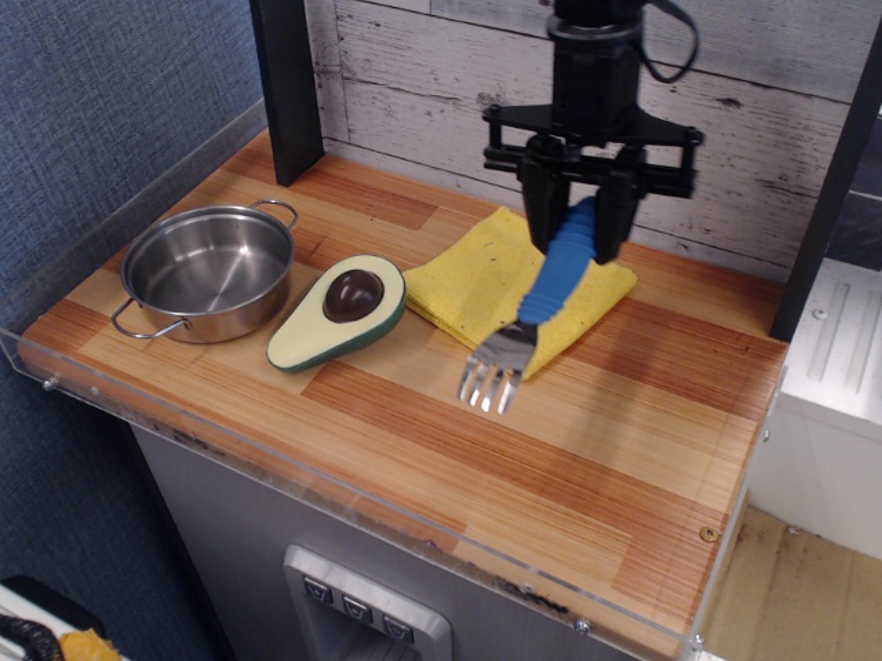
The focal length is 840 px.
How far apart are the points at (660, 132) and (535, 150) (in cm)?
5.9
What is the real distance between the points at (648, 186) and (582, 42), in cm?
7.6
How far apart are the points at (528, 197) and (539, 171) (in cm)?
1.6
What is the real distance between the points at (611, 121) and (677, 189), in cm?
4.4
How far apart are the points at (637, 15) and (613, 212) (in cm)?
8.6
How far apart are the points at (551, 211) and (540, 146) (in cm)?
3.3
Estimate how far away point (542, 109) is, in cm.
40.0
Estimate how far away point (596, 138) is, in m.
0.374
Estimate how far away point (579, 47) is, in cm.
34.5
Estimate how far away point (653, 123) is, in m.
0.379
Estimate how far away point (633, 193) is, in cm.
38.0
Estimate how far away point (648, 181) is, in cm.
38.2
